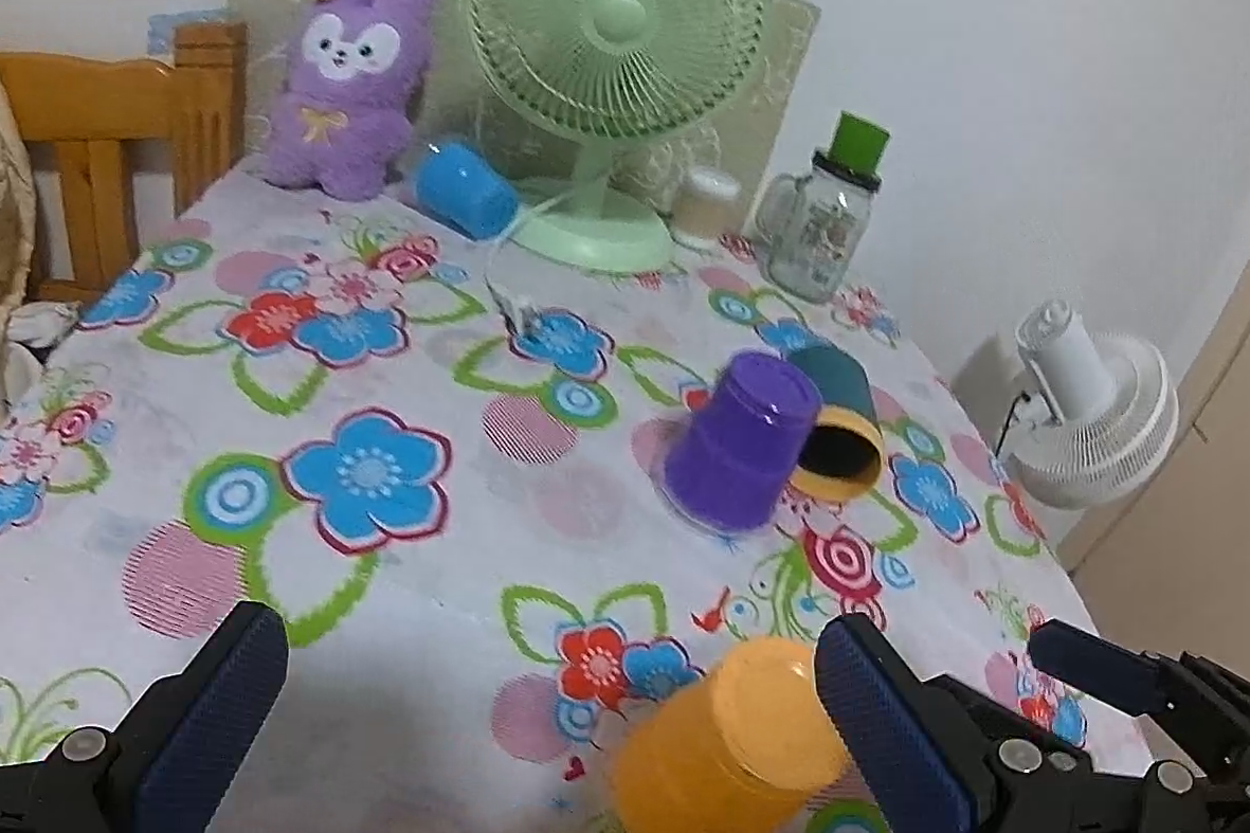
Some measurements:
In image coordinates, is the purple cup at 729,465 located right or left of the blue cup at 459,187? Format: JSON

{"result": "right"}

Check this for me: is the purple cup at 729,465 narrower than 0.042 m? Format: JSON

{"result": false}

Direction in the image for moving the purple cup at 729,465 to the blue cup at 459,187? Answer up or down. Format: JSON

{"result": "up"}

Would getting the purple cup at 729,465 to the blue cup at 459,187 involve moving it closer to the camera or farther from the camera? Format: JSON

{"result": "farther"}

